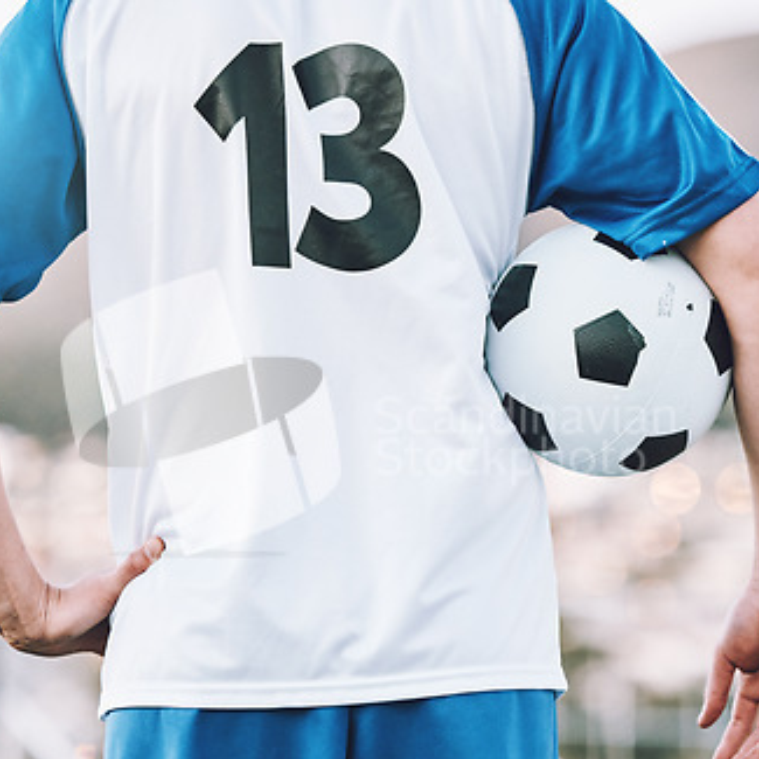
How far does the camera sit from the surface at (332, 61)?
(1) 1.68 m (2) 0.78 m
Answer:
1
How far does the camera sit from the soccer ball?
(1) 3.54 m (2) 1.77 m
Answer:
2
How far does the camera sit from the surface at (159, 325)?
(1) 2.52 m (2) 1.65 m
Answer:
2
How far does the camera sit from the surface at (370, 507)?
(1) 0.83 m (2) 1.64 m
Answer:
2
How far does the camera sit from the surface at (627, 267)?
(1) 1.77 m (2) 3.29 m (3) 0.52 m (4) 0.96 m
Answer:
1
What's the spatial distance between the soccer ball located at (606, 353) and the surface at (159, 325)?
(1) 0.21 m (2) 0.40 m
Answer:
2
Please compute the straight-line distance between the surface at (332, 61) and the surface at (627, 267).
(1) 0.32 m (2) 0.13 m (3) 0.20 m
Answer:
1
